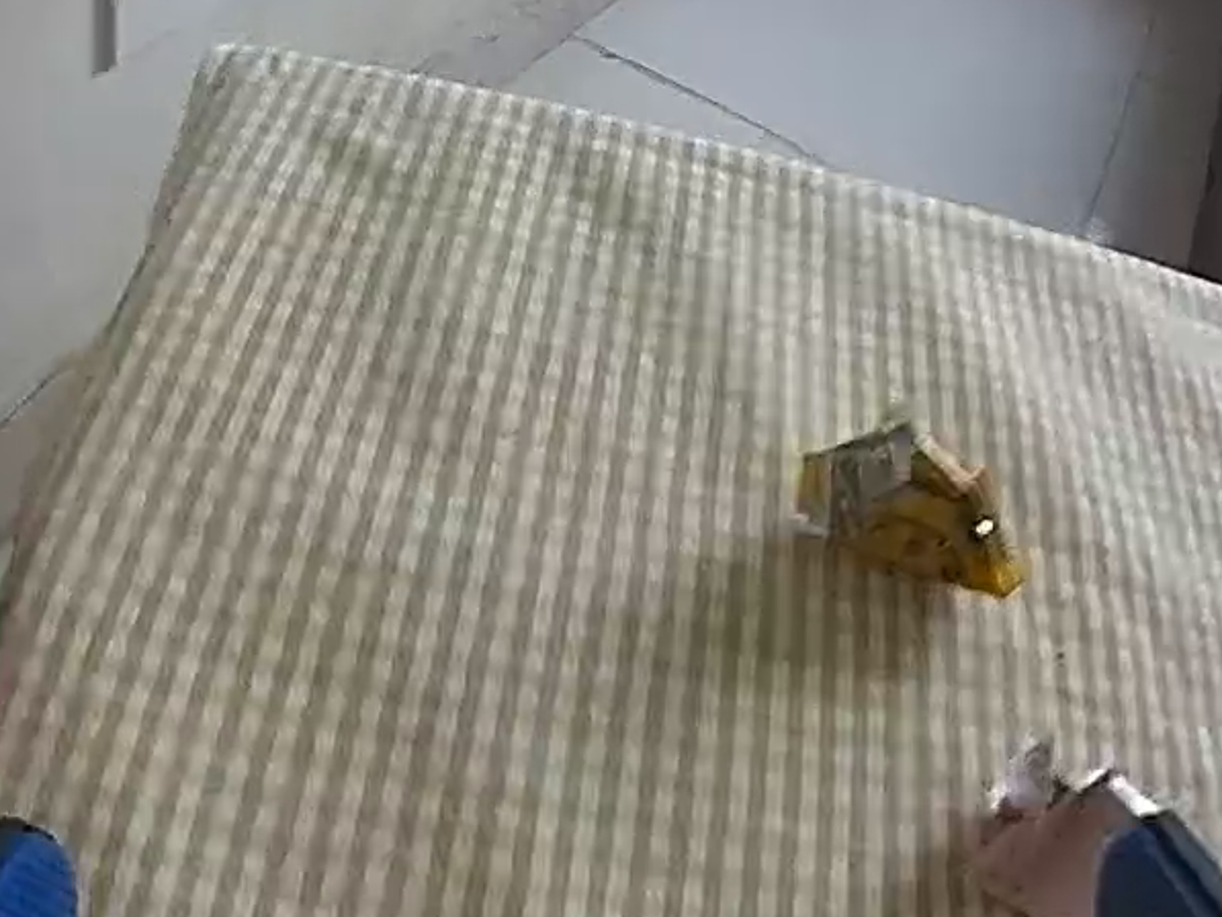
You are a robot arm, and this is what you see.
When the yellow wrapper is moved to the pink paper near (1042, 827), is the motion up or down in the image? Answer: down
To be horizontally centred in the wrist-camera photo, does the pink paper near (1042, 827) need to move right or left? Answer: left
